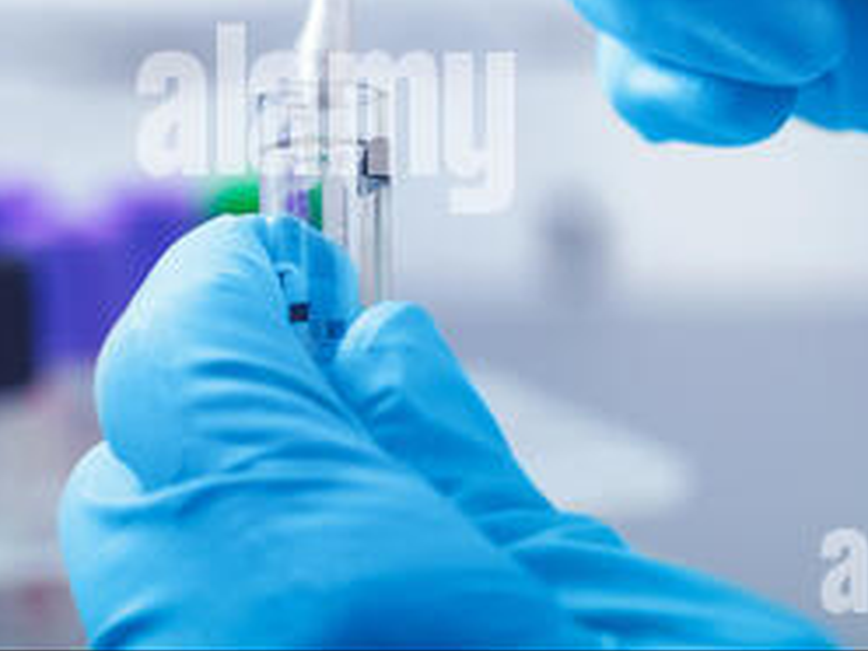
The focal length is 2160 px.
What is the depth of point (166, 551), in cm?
20.0
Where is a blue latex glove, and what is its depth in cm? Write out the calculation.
Location: (337, 491)
Endpoints: (99, 400), (820, 645)
Span in the image = sqrt((820 - 99)**2 + (645 - 400)**2) = 761 px
Physical span ~ 7.1 cm
Depth = focal length * physical span / span in the image = 2160 * 7.1 / 761 = 20.2 cm
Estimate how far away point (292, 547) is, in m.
0.19
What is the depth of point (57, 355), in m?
0.39
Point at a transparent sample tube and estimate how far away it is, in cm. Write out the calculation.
Location: (330, 194)
Endpoints: (320, 85), (341, 337)
Span in the image = sqrt((341 - 320)**2 + (337 - 85)**2) = 253 px
Physical span ~ 2.7 cm
Depth = focal length * physical span / span in the image = 2160 * 2.7 / 253 = 23.1 cm
